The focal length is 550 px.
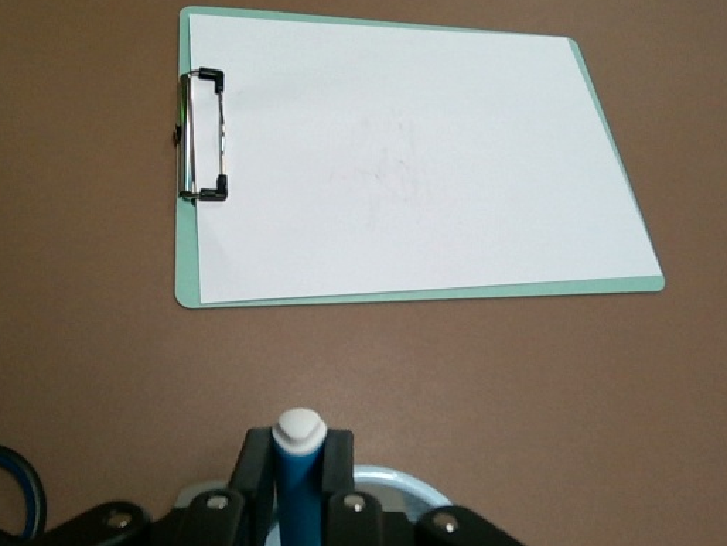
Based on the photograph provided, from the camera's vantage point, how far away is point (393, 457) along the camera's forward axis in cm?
28.0

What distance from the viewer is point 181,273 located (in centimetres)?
29.2

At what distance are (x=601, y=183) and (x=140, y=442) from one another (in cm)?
33.7

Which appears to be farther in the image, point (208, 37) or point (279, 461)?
point (208, 37)

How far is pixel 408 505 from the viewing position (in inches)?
7.40

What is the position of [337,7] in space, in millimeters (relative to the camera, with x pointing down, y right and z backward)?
(-198, -20, -404)

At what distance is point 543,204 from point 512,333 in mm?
98

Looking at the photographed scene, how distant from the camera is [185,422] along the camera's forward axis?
263 mm

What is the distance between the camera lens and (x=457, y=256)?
33.7 cm

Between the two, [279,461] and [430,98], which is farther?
[430,98]

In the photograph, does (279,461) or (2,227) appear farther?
(2,227)

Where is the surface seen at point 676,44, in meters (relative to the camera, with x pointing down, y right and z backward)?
(-0.197, 0.270, -0.479)

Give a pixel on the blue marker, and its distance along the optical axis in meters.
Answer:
[297,492], 0.151 meters

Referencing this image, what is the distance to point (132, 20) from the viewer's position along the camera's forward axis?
0.36 m

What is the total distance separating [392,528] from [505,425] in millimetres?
200

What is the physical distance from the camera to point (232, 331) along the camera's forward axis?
28.7 centimetres

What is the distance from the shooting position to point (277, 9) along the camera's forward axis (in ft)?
1.28

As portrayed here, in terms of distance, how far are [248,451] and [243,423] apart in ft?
0.43
